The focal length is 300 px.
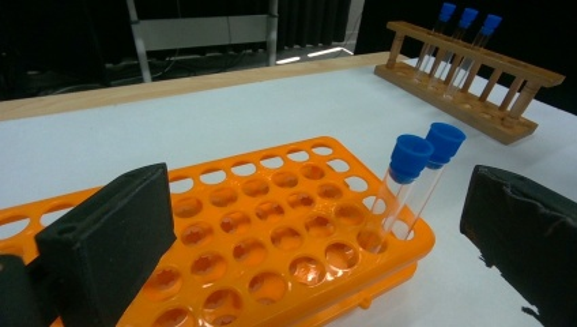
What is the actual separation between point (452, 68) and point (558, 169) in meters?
0.204

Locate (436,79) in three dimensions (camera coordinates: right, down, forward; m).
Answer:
(0.239, -0.137, 0.476)

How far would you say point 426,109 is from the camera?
424 mm

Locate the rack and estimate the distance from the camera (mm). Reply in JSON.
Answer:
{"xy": [225, 230], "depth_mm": 175}

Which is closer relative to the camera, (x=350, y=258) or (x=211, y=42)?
(x=350, y=258)

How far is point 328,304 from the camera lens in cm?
15.0

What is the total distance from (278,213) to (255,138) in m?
0.156

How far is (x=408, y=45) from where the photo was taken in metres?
1.033

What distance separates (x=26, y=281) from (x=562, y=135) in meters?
0.546

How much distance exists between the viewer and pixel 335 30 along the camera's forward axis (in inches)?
101.15

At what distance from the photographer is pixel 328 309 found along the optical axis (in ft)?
0.532

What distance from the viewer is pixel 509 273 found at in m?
0.071

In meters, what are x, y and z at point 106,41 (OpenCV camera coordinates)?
(-1.119, -0.754, 1.805)

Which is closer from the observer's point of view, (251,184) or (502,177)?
(502,177)

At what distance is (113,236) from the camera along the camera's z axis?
0.203ft

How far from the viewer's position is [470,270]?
0.220 m

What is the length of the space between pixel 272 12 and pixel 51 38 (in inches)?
44.55

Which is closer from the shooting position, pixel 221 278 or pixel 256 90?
pixel 221 278
